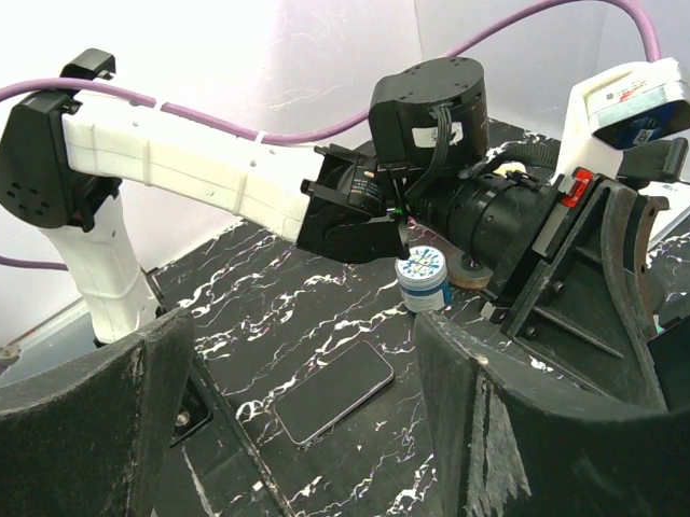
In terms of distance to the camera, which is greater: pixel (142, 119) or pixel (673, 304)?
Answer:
Pixel (673, 304)
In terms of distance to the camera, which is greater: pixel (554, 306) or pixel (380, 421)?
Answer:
Pixel (380, 421)
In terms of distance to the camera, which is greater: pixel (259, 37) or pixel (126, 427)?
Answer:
Pixel (259, 37)
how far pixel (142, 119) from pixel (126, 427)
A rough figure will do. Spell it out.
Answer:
Two hundred seventy-eight millimetres
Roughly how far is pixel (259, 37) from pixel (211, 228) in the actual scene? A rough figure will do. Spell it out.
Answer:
Three hundred fifty-eight millimetres
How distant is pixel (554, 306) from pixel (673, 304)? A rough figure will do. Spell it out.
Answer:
Three hundred ninety-six millimetres
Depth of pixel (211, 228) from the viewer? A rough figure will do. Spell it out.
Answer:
Eight hundred ninety-eight millimetres
